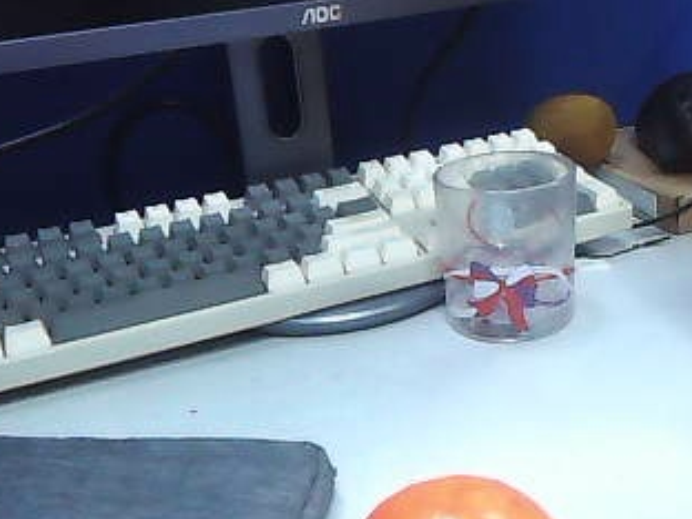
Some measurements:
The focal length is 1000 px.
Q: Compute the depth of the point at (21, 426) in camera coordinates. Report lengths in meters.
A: I'd say 0.536 meters.
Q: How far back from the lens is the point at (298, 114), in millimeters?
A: Looks like 708 millimeters.
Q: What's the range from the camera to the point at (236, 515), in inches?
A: 15.6 inches.
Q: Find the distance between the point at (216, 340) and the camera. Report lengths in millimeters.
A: About 611 millimeters.
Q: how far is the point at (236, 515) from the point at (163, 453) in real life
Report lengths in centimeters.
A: I'd say 6.5 centimeters.
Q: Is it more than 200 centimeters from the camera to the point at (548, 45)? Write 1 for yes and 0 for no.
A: 0
